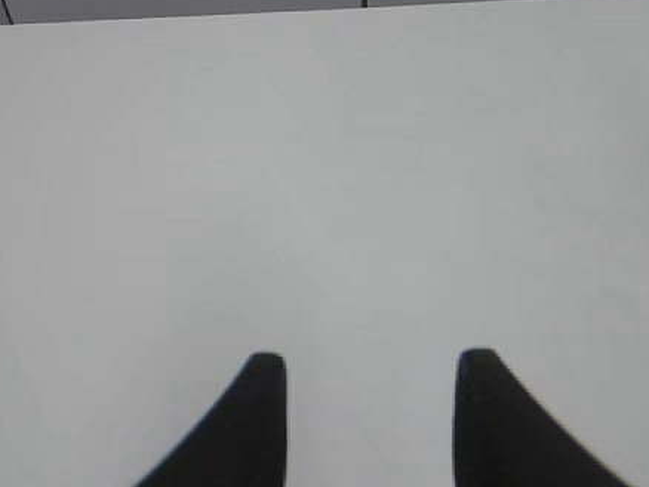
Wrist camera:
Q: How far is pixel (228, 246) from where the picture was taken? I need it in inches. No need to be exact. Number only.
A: 19
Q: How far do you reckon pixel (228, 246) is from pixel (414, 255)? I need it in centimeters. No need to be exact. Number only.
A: 12
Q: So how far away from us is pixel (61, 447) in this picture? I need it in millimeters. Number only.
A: 397
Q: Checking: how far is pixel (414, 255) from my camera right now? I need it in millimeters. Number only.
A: 478
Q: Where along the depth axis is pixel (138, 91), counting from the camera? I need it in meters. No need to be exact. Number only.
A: 0.62
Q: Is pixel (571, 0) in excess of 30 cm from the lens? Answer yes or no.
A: Yes.
